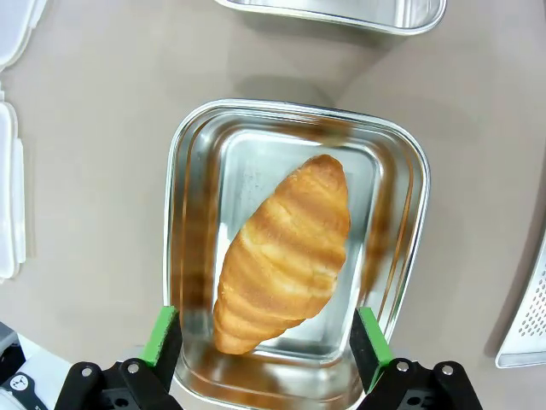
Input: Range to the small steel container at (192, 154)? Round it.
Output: 16 cm
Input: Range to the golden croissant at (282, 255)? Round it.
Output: 16 cm
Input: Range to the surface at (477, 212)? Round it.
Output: 18 cm
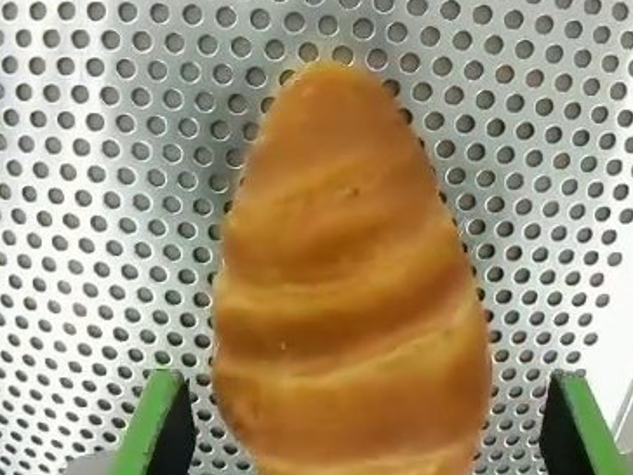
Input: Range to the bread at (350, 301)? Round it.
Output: 13 cm
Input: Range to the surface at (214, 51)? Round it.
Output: 15 cm
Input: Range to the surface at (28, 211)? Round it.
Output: 16 cm
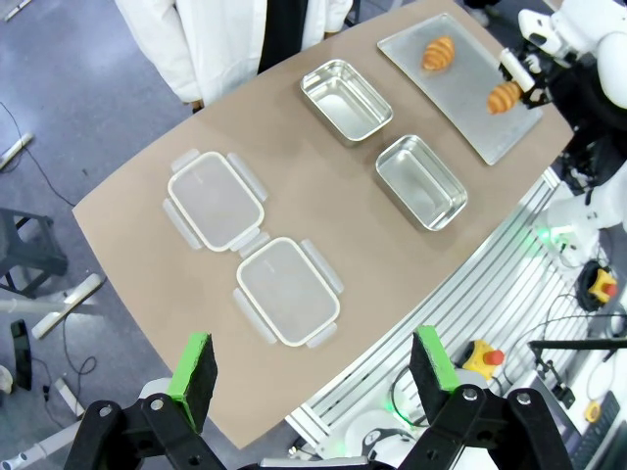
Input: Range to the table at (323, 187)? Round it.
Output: 70 cm
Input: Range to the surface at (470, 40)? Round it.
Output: 84 cm
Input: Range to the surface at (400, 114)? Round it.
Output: 75 cm
